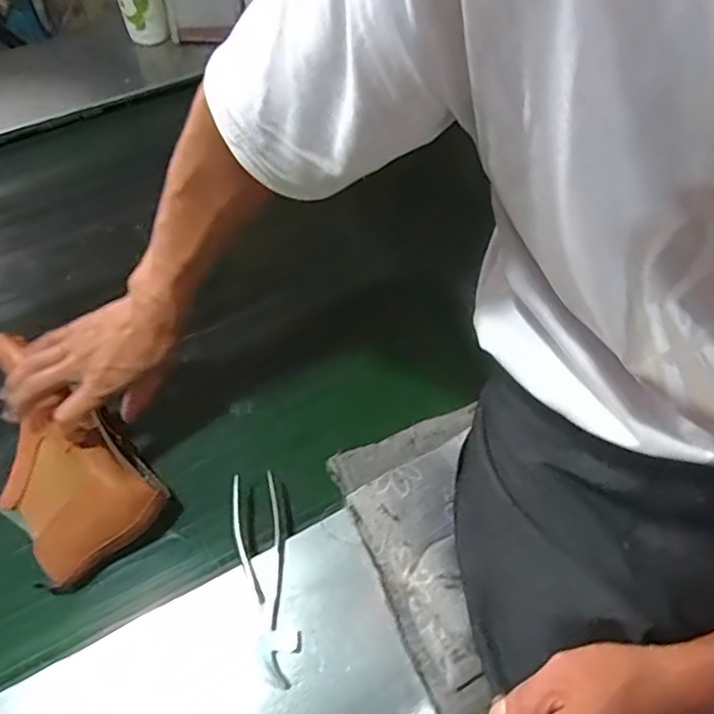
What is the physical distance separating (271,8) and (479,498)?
1.252 ft

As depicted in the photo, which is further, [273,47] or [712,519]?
[712,519]

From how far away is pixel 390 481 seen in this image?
564 mm

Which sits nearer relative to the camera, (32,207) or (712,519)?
(712,519)

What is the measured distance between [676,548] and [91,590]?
1.755 ft

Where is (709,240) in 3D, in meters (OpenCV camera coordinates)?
(0.156, -0.051, 0.260)

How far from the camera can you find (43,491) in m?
0.58

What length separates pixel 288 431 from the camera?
697 millimetres

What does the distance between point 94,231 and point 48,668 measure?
57.1 centimetres

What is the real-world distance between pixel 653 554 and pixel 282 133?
386 mm

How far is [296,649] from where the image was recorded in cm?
53.9

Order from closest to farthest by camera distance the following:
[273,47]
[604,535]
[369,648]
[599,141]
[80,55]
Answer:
1. [599,141]
2. [273,47]
3. [604,535]
4. [369,648]
5. [80,55]

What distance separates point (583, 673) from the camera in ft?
1.28

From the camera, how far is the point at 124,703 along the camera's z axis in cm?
52.1

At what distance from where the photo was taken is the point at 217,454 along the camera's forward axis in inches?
26.50

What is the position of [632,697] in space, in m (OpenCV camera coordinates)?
(0.170, 0.211, 0.364)

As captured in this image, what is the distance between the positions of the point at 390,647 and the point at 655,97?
0.49 meters

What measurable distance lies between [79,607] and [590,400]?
1.710 ft

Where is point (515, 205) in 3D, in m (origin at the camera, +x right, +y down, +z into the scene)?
(0.081, -0.077, 0.300)

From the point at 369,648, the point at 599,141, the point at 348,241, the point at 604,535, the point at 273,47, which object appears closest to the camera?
the point at 599,141

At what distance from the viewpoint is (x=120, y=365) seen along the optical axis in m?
0.55

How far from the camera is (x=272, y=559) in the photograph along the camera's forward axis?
1.899 ft

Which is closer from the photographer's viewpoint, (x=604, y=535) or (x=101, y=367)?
(x=604, y=535)
